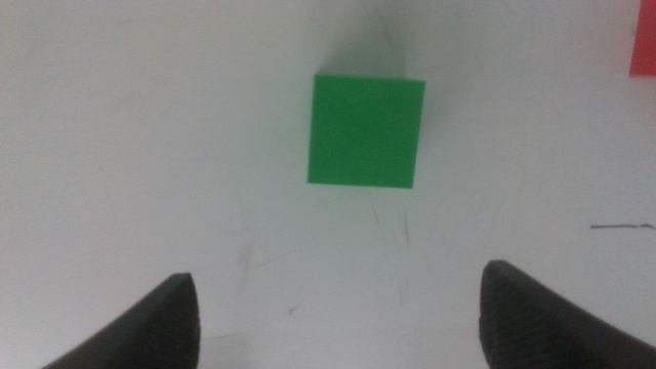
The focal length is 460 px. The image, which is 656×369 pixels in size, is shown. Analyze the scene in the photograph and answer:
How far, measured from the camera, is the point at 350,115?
203 mm

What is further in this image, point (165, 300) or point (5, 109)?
point (5, 109)

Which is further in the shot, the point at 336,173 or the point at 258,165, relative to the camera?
the point at 258,165

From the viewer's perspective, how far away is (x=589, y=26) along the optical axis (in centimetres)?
23.9

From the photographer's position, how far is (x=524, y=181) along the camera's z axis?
0.841 feet

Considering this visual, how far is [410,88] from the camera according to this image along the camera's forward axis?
20.4cm

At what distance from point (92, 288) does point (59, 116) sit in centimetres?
9.7

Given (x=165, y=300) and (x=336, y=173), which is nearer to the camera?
(x=165, y=300)

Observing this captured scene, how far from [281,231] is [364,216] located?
0.047m

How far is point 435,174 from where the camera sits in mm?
254

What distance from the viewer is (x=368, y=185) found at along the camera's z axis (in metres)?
0.213

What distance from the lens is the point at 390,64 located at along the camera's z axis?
0.240 meters

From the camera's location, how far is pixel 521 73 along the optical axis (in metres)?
0.243

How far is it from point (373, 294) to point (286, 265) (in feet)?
0.174

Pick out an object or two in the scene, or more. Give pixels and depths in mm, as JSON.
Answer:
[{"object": "green cube", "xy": [366, 131], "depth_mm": 205}]

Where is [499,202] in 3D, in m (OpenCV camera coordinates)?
(0.092, 0.009, 0.258)

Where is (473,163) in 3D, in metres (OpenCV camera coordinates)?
(0.076, -0.013, 0.253)

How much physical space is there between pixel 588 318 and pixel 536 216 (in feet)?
0.611
